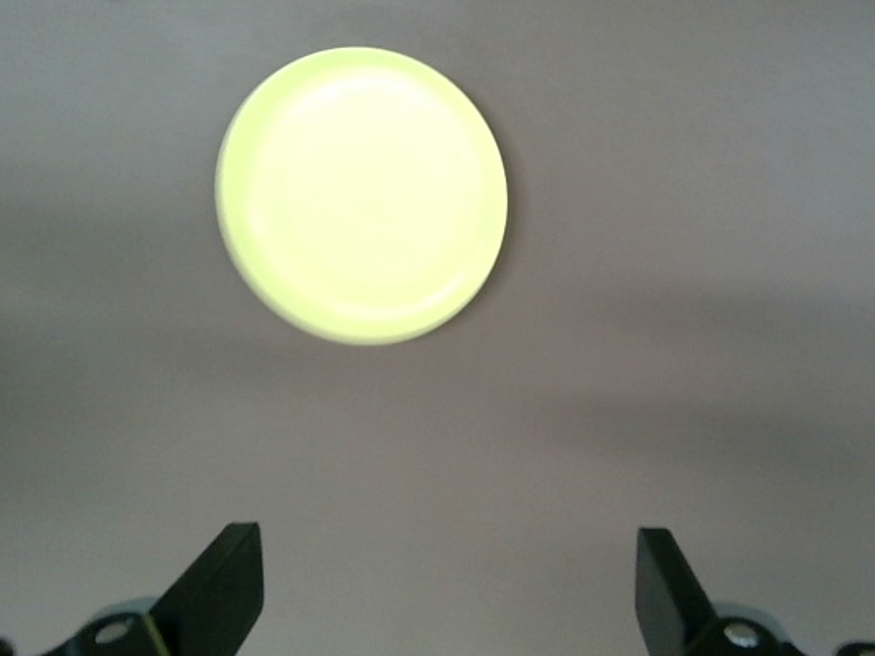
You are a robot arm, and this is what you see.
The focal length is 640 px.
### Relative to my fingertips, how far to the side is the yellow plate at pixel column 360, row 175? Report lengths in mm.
77 millimeters left

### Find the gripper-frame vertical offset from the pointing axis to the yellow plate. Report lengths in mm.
118 millimeters up

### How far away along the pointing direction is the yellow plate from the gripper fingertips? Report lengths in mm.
269 millimeters

